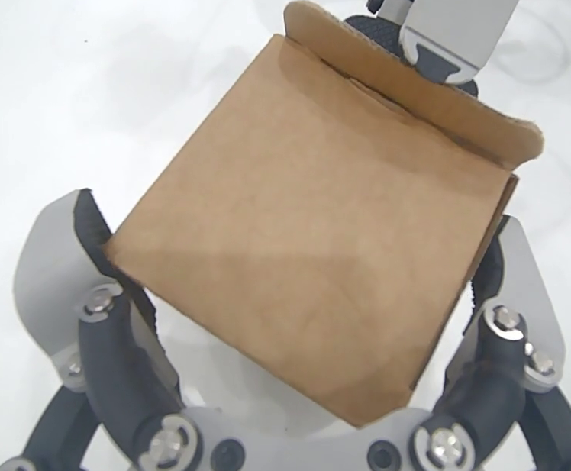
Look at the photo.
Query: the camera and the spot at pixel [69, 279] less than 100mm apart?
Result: yes
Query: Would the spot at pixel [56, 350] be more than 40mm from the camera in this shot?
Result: yes
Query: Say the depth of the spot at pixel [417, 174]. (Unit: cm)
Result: That's 9.9cm.
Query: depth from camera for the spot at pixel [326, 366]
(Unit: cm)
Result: I'd say 8.9cm.
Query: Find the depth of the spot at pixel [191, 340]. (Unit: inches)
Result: It's roughly 6.4in from the lens.
